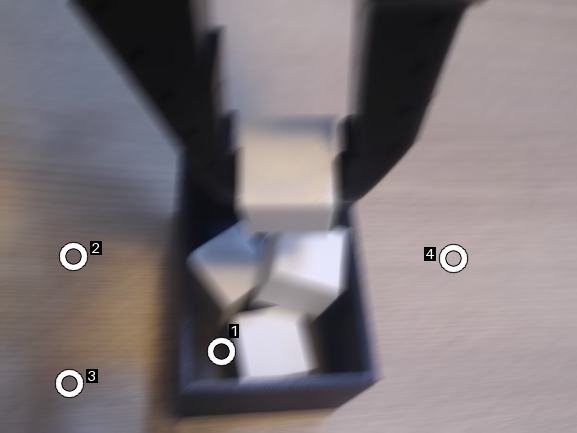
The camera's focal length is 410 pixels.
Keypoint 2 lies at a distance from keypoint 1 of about 0.08m.
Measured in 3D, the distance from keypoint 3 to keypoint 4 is 0.18m.
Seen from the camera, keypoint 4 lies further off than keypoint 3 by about 0.05m.
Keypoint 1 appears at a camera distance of 0.15m.
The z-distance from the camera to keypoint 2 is 0.16m.
